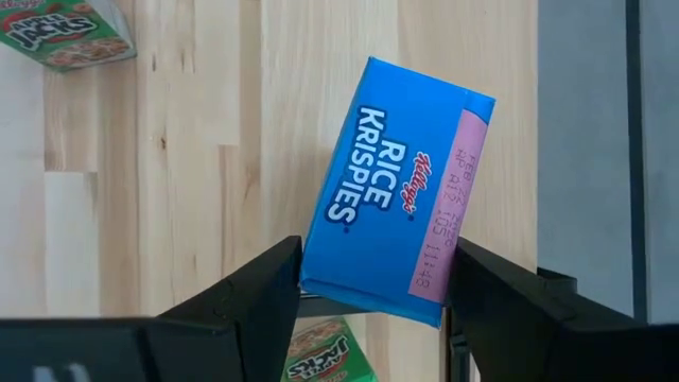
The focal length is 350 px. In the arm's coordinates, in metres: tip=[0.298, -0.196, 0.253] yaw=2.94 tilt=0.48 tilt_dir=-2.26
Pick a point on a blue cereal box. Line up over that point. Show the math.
Blue cereal box: at (404, 163)
Spot straight below the gripper: (377, 252)
Error right in the image: about 0.003 m
Error up in the image: about 0.026 m
Image right, in the arm's axes = (cos(yaw), sin(yaw)) = (cos(2.94), sin(2.94)) = (-0.980, 0.200)
Image up, in the arm's axes = (-sin(yaw), cos(yaw)) = (-0.200, -0.980)
Move = error right * image right + error up * image up = 0.003 * (-0.980, 0.200) + 0.026 * (-0.200, -0.980) = (-0.008, -0.025) m
Goal = tip + move = (0.298, -0.196) + (-0.008, -0.025) = (0.290, -0.221) m
Length of the move = sqrt((-0.008)^2 + (-0.025)^2) = 0.026 m
Lined up before the move (within 0.02 m)? 0.026 >= 0.02, so no
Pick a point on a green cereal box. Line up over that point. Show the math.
Green cereal box: at (69, 33)
Spot straight below the gripper: (377, 252)
Error right in the image: about -0.183 m
Error up in the image: about 0.151 m
Image right, in the arm's axes = (cos(yaw), sin(yaw)) = (cos(2.94), sin(2.94)) = (-0.980, 0.200)
Image up, in the arm's axes = (-sin(yaw), cos(yaw)) = (-0.200, -0.980)
Move = error right * image right + error up * image up = -0.183 * (-0.980, 0.200) + 0.151 * (-0.200, -0.980) = (0.149, -0.185) m
Goal = tip + move = (0.298, -0.196) + (0.149, -0.185) = (0.447, -0.381) m
Length of the move = sqrt(0.149^2 + (-0.185)^2) = 0.238 m
Lined up before the move (within 0.02 m)? 0.238 >= 0.02, so no
